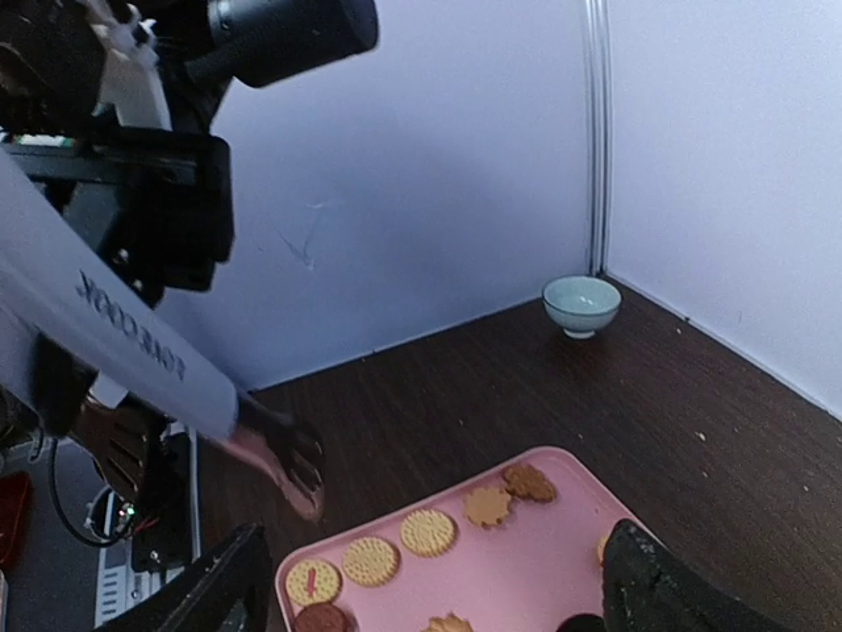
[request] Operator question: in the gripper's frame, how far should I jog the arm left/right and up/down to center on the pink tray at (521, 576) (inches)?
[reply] The gripper should go 3.0 inches right and 9.5 inches down.
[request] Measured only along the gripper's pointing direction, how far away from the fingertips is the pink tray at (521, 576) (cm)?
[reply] 14.4 centimeters forward.
